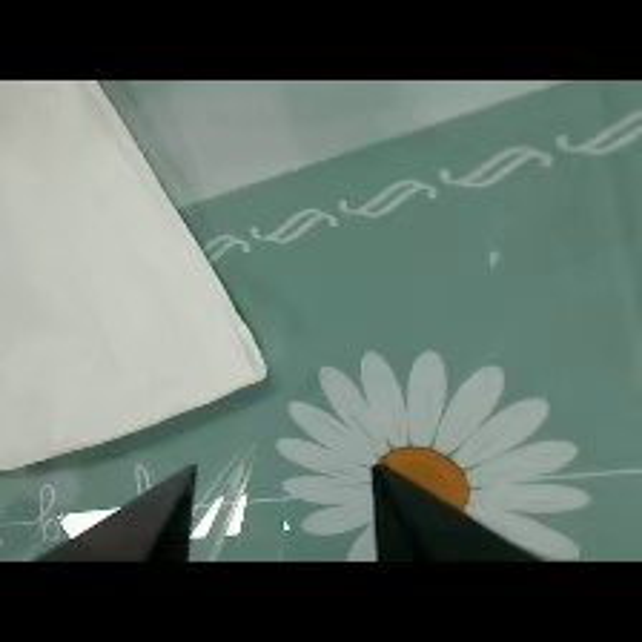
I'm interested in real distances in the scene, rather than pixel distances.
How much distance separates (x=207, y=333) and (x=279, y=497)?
0.084 meters

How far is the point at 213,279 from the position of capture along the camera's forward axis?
26.0 centimetres

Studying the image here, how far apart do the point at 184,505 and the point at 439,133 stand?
0.468ft

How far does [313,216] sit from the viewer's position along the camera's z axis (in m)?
0.240

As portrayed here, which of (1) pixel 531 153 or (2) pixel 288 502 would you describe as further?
(2) pixel 288 502

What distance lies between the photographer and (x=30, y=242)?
28.4 cm

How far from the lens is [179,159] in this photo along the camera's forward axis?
247 mm

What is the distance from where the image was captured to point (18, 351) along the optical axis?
1.012 feet

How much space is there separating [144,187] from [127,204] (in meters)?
0.011

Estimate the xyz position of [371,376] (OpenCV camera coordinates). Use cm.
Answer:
(3.7, 0.8, 26.0)

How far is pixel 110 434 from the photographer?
0.307 meters

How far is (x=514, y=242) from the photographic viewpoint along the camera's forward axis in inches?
8.77

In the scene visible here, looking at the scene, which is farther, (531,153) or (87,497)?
(87,497)

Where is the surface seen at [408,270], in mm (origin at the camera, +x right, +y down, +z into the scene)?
(47, -31, 238)

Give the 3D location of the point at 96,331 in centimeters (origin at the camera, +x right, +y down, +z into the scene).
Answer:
(-8.1, -1.1, 29.1)

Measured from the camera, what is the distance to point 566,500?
0.255 metres

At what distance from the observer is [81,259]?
0.915ft

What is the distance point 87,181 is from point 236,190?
0.064 m

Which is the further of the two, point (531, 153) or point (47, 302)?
point (47, 302)

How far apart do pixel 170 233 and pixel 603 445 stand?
18.2cm

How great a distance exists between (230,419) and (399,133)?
13.9 cm
